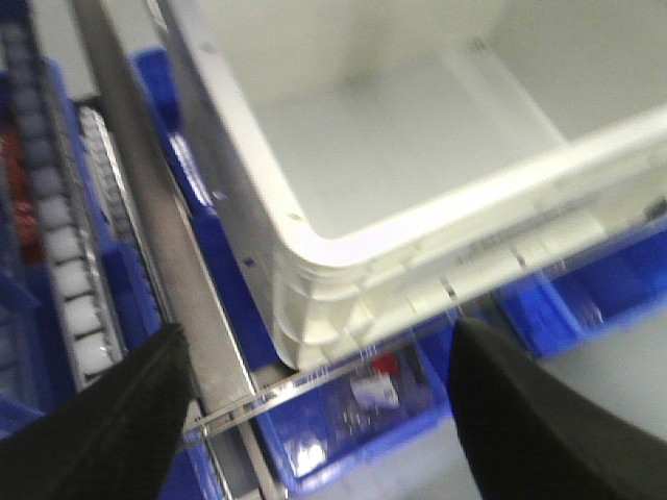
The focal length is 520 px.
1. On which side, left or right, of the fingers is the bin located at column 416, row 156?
Right.
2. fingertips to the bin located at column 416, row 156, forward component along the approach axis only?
40.9 cm.
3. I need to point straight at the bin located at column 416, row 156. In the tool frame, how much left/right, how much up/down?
Right by 10.4 cm; down by 5.4 cm.
